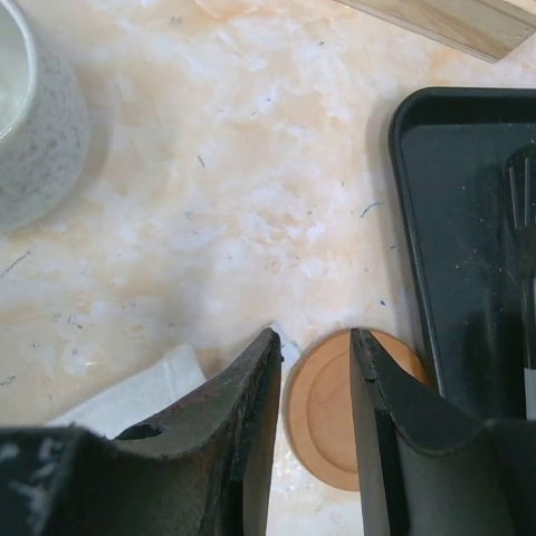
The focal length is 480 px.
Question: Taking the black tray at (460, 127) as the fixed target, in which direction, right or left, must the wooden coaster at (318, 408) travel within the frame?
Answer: right

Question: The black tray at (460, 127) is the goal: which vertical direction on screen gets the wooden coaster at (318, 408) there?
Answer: up

